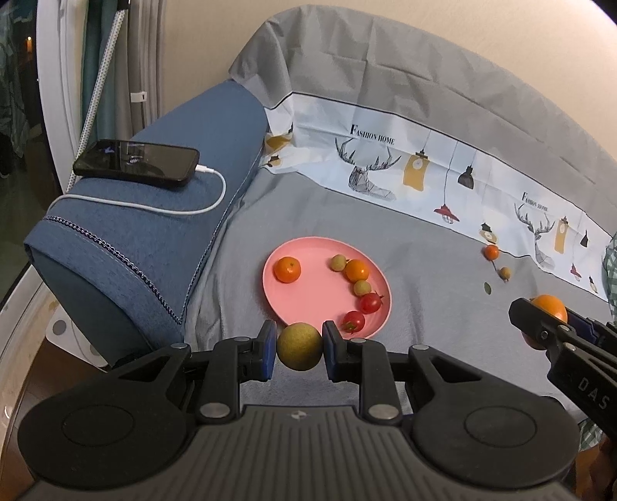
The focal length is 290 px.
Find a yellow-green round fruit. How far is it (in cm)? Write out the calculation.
Position in the image: (299, 346)
Endpoints: (300, 322), (300, 371)
Apparent span = 371 - 322 = 49 px
Real span ≈ 2.2 cm
Distance = focal length · real span / apparent span = 290 · 2.2 / 49 = 13.0 cm
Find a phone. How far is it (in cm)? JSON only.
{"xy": [135, 164], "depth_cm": 29.2}
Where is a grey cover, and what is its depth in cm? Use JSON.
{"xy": [424, 239], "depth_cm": 59.6}
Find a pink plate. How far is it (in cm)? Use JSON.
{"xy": [305, 297], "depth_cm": 42.4}
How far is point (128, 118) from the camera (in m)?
0.68
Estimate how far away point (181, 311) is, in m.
0.32
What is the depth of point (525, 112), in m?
0.59
